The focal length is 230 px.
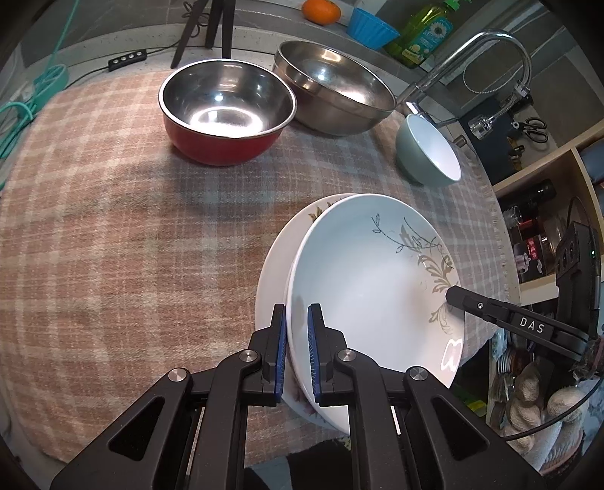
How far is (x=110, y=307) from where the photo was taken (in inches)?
4.82

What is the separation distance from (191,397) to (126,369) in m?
0.109

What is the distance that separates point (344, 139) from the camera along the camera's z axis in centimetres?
25.6

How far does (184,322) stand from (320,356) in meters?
0.111

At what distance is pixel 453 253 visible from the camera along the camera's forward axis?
0.968ft

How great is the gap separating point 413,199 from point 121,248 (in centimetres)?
32.9

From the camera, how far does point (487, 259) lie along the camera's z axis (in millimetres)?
358

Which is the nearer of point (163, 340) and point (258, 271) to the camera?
point (163, 340)

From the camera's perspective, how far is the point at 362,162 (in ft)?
0.843

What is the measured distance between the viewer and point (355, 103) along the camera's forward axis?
6.70 inches

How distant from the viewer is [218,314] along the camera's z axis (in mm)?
155

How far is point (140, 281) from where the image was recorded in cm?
13.8

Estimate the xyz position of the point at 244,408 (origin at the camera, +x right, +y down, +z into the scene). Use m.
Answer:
(-0.017, 0.051, 0.060)

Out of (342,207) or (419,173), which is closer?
(342,207)

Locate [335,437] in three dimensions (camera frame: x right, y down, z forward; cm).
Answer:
(3.5, 17.2, 15.9)

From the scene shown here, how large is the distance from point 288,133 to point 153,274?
0.188 metres

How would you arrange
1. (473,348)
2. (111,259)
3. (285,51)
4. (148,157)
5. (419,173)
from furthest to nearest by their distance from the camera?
1. (473,348)
2. (419,173)
3. (285,51)
4. (148,157)
5. (111,259)

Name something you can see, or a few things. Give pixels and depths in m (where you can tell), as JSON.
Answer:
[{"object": "tap", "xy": [466, 49]}, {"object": "red bowl", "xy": [226, 112], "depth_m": 0.184}, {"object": "steel bowl", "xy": [332, 87]}, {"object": "pale blue bowl", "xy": [430, 150], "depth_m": 0.284}, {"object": "green bottle", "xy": [426, 34]}, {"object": "blue cup", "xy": [372, 28]}]
